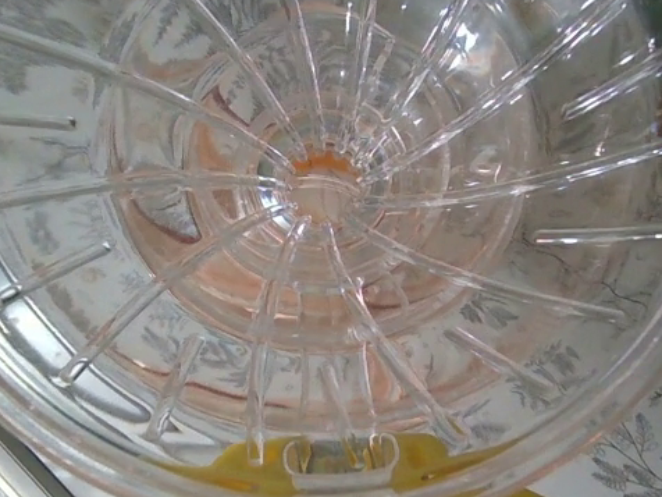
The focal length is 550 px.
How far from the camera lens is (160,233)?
112 millimetres

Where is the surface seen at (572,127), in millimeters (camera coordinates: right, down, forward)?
(47, -24, 106)

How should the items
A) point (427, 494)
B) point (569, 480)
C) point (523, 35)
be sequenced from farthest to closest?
point (569, 480) → point (523, 35) → point (427, 494)

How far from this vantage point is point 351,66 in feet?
0.382

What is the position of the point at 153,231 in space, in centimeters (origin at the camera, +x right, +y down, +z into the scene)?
(-3.6, -0.3, 11.2)

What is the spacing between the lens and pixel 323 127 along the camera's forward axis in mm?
117

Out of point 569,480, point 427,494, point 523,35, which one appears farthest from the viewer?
point 569,480

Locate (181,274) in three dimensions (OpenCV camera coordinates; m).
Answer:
(-0.031, 0.006, 0.112)

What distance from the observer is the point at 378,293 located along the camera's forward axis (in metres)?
0.115

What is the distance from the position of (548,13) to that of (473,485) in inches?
3.47

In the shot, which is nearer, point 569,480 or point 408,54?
point 408,54

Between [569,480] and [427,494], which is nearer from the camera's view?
[427,494]

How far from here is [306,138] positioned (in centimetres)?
11.6

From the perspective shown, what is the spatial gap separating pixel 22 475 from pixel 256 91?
0.786 ft

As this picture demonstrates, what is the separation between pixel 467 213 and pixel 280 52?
0.052 m

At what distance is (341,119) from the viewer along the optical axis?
117 millimetres

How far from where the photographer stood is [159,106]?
0.367ft

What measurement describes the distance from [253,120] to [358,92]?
23 mm

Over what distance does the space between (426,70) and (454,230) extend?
34 millimetres

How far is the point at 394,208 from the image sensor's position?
115 mm

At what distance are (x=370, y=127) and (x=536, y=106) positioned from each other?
34 millimetres

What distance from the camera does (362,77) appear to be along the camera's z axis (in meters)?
0.117

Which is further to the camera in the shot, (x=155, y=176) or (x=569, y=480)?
(x=569, y=480)
